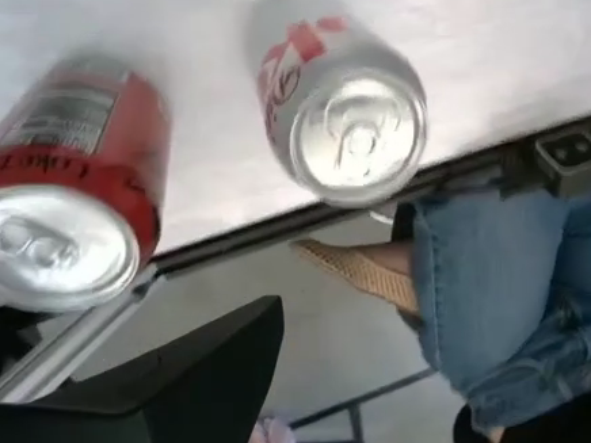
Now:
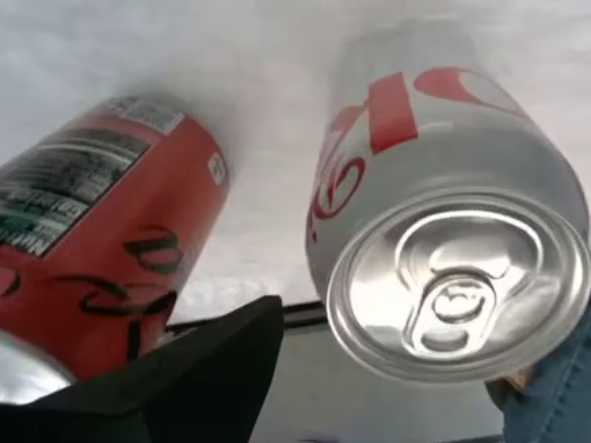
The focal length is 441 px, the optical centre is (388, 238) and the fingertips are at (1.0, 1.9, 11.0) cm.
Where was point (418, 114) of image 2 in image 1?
[324, 40]
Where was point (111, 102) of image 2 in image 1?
[68, 64]
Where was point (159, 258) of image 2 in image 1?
[152, 163]
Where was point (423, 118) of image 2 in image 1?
[327, 41]
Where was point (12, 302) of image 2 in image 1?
[87, 180]
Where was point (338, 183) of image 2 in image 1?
[286, 82]
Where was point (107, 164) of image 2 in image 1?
[96, 104]
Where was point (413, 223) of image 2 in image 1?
[331, 97]
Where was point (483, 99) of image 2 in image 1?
[357, 31]
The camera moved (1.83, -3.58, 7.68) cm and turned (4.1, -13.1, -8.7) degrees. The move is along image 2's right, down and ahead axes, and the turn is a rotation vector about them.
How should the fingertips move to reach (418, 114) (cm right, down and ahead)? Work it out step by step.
In image 1: (324, 40)
Lens distortion: small
Corrected for the turn = (324, 40) rotated by (-4.1, 13.1, 8.7) degrees = (453, 77)
Parallax in y = 77 - 114 = -37 px
Pixels from centre = 77 - 238 = -161 px
Depth = (focal length · move down - pixels from centre · move ahead) / parallax = (441 · (-3.58) - (-161) · 7.68) / (-37) = (-1578.78 - (-1236.48)) / (-37) = -342.3 / (-37) = 9.3 cm
Right of the camera = (x - centre x) · depth / focal length = (418 - 388) · 9.3 / 441 = 0.6 cm
Down from the camera = (y - centre y) · depth / focal length = (114 - 238) · 9.3 / 441 = -2.6 cm
From the fingertips = (right, down, depth) - fingertips = (0.6, -2.6, 9.3) - (1.0, 1.9, 11.0) = (-0.4, -4.5, -1.7) cm
Between the fingers? no
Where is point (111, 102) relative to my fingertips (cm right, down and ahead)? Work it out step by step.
In image 1: (68, 64)
Lens distortion: small
Corrected for the turn = (68, 64) rotated by (-4.1, 13.1, 8.7) degrees = (230, 84)
Parallax in x = 230 - 111 = 119 px
Pixels from centre = 230 - 388 = -158 px
Depth = (focal length · move right - pixels from centre · move ahead) / parallax = (441 · 1.83 - (-158) · 7.68) / 119 = (807.03 - (-1213.44)) / 119 = 2020.47 / 119 = 17.0 cm
Right of the camera = (x - centre x) · depth / focal length = (111 - 388) · 17.0 / 441 = -10.7 cm
Down from the camera = (y - centre y) · depth / focal length = (102 - 238) · 17.0 / 441 = -5.2 cm
From the fingertips = (right, down, depth) - fingertips = (-10.7, -5.2, 17.0) - (1.0, 1.9, 11.0) = (-11.7, -7.1, 6.0) cm
Between the fingers? no
